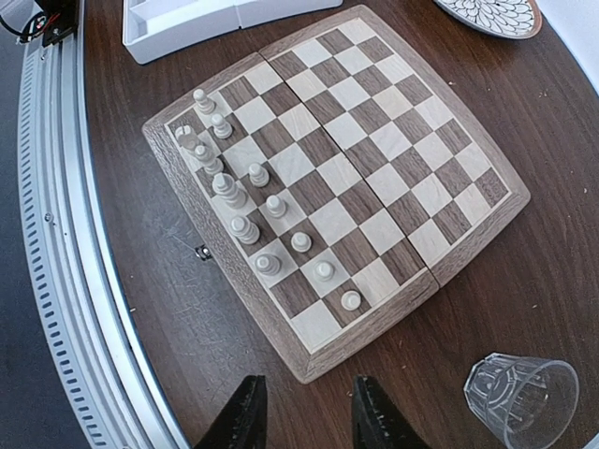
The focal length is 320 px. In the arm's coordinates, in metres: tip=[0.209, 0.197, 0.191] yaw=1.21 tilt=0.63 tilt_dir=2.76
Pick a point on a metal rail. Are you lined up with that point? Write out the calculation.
Metal rail: at (122, 409)
Where the gripper would land if lowered straight down: (306, 331)
Gap right in the image ≈ -0.193 m
Gap up in the image ≈ -0.098 m
Image right, in the arm's axes = (cos(yaw), sin(yaw)) = (cos(1.21), sin(1.21)) = (0.353, 0.936)
Image up, in the arm's axes = (-sin(yaw), cos(yaw)) = (-0.936, 0.353)
Move = gap right × image right + gap up × image up = -0.193 × (0.353, 0.936) + (-0.098) × (-0.936, 0.353) = (0.024, -0.215) m
Goal = tip + move = (0.209, 0.197) + (0.024, -0.215) = (0.233, -0.018) m
Length of the move = √(0.024² + (-0.215)²) = 0.216 m
Lined up (within 0.02 m)? 0.216 ≥ 0.02, so no
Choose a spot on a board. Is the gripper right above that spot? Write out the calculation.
Board: at (387, 172)
Where the gripper would land if lowered straight down: (306, 331)
Gap right in the image ≈ 0.073 m
Gap up in the image ≈ 0.131 m
Image right, in the arm's axes = (cos(yaw), sin(yaw)) = (cos(1.21), sin(1.21)) = (0.353, 0.936)
Image up, in the arm's axes = (-sin(yaw), cos(yaw)) = (-0.936, 0.353)
Move = gap right × image right + gap up × image up = 0.073 × (0.353, 0.936) + 0.131 × (-0.936, 0.353) = (-0.097, 0.115) m
Goal = tip + move = (0.209, 0.197) + (-0.097, 0.115) = (0.112, 0.312) m
Length of the move = √((-0.097)² + 0.115²) = 0.150 m
Lined up (within 0.02 m)? 0.150 ≥ 0.02, so no
